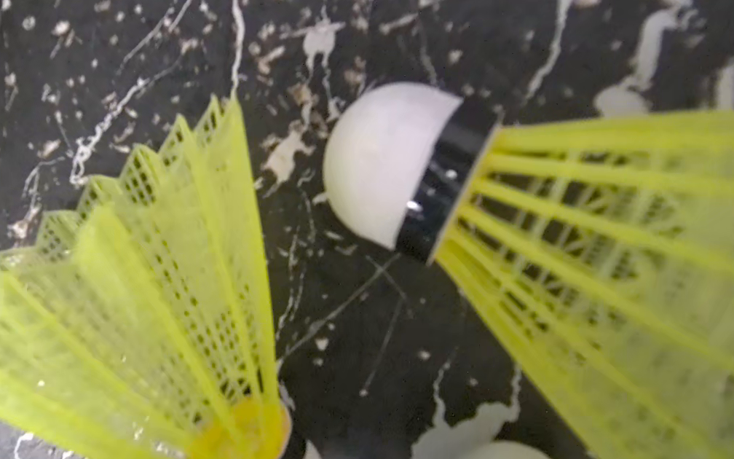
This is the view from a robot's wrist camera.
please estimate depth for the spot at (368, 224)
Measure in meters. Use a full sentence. The z-distance from the camera to the spot at (368, 224) is 0.084 m.
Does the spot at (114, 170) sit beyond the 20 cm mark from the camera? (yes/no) no
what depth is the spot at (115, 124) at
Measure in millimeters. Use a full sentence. In camera coordinates, the spot at (115, 124) has a depth of 97 mm.
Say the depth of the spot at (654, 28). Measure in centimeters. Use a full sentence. The z-distance from the camera to the spot at (654, 28) is 10.6 cm.
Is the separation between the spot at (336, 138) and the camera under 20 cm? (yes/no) yes
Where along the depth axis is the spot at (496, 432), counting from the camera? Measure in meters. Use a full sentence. Along the camera's viewing axis, the spot at (496, 432) is 0.114 m out.
